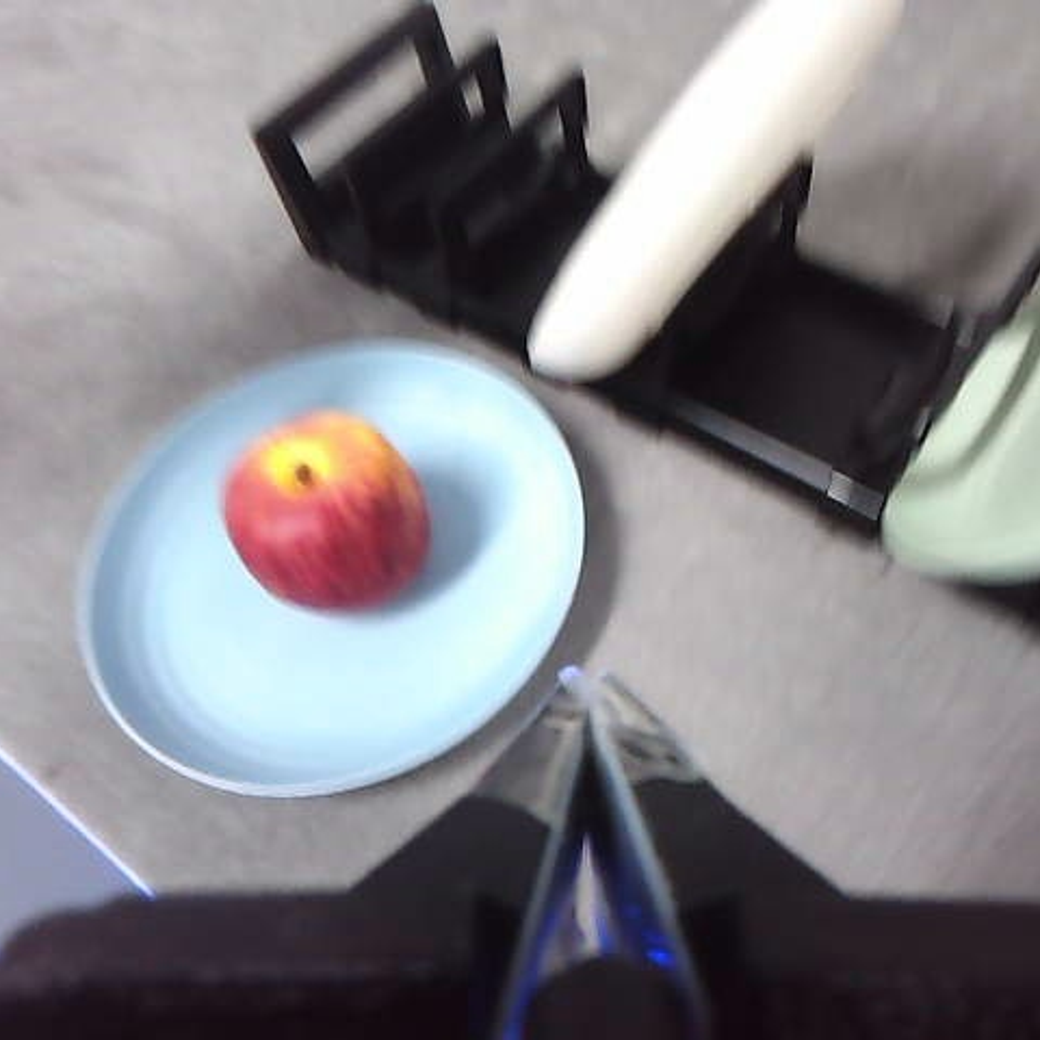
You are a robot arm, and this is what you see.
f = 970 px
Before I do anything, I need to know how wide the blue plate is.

19.7 centimeters

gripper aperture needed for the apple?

6.7 centimeters

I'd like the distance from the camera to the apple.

33.9 centimeters

